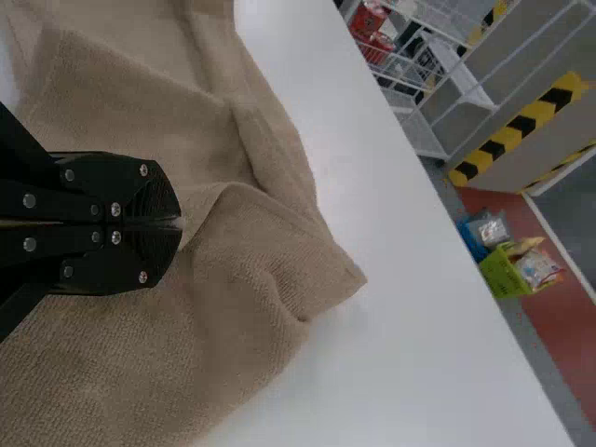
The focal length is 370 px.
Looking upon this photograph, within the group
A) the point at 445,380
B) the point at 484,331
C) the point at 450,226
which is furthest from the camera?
the point at 450,226

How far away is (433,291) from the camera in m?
0.354

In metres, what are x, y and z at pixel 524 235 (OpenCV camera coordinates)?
(1.446, 0.090, 2.367)

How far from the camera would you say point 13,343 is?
0.567ft

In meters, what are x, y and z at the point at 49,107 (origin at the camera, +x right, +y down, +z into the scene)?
(-0.173, -0.078, 0.250)

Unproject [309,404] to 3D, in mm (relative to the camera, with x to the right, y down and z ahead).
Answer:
(5, 121, 240)

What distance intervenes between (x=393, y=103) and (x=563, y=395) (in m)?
1.719

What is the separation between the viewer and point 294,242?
26.8 cm

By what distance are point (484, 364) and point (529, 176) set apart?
99.91 inches

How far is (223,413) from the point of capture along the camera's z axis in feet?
0.653

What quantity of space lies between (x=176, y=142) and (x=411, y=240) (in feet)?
0.810

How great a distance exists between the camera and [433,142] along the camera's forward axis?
2.245m

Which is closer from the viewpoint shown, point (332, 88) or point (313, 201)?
point (313, 201)

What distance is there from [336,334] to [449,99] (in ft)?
7.413

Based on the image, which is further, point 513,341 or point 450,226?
point 450,226

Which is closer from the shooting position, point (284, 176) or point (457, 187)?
point (284, 176)

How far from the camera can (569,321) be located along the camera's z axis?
6.693 ft

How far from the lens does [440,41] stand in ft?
6.804

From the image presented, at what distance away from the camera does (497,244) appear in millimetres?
1915

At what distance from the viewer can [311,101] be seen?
17.46 inches

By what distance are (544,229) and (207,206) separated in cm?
290.6

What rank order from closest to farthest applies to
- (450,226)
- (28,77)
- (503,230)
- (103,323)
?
(103,323), (28,77), (450,226), (503,230)

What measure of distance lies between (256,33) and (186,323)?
1.314 ft
